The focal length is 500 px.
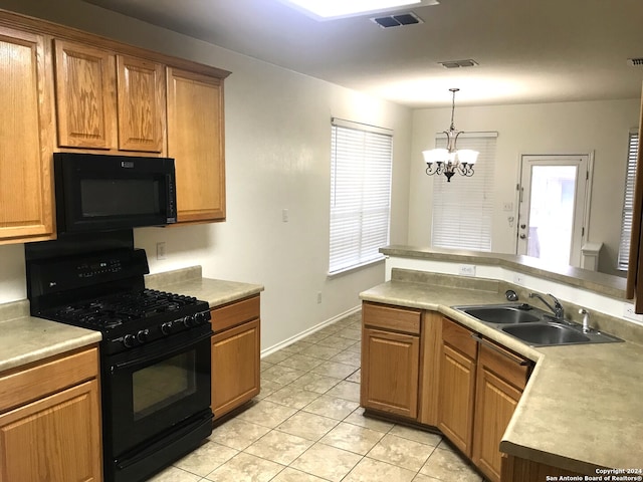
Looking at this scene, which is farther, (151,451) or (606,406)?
(151,451)

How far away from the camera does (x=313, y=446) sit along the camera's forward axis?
10.0ft

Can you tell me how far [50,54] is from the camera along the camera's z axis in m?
2.38

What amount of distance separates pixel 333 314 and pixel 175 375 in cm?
303

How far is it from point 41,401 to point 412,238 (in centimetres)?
599

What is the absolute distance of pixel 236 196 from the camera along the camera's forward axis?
410 cm

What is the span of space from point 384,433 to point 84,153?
2421mm

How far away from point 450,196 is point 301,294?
3.19m

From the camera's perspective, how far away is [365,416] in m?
3.46

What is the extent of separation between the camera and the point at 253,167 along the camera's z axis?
168 inches

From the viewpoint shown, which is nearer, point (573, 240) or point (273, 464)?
point (273, 464)

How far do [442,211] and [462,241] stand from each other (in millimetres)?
518

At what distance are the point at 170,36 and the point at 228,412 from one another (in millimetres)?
2541

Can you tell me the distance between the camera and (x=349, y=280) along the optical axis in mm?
5957

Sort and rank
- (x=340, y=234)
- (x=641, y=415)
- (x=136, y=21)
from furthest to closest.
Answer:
(x=340, y=234) → (x=136, y=21) → (x=641, y=415)

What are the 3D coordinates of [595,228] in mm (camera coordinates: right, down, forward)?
(3421, -157, 6309)

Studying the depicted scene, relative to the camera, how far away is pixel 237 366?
10.9 ft

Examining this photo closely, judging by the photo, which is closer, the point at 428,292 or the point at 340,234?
the point at 428,292

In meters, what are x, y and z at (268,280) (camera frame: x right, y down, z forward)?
(-0.48, 0.36, 4.57)

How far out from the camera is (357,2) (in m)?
2.47

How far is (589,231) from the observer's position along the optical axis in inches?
250

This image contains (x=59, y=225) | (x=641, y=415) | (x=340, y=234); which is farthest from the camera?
(x=340, y=234)

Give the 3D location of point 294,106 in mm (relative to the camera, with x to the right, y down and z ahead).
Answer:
(-250, -1260, 4742)
